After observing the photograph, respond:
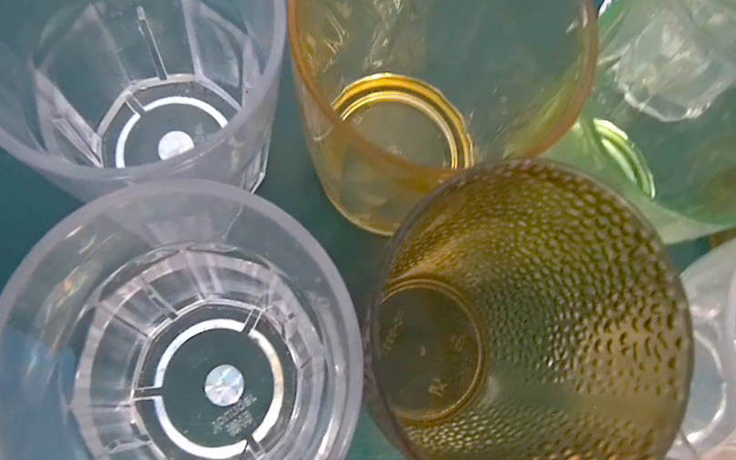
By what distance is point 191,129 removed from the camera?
9.44 inches

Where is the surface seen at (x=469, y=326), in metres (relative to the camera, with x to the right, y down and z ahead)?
(0.039, 0.035, 0.232)

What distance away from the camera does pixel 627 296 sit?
0.510 ft

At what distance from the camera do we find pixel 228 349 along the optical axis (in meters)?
0.222

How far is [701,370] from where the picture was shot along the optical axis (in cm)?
16.0

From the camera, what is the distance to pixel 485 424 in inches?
8.12

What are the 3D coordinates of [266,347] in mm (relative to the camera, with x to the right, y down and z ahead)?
(-37, 41, 223)

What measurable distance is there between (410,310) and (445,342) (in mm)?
17

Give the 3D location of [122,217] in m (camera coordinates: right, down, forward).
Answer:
(-0.059, -0.002, 0.147)

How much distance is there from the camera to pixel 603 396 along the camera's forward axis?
162 millimetres

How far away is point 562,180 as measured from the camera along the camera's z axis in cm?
14.8

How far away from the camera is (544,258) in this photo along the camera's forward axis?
178 millimetres

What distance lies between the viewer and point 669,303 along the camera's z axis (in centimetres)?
14.5
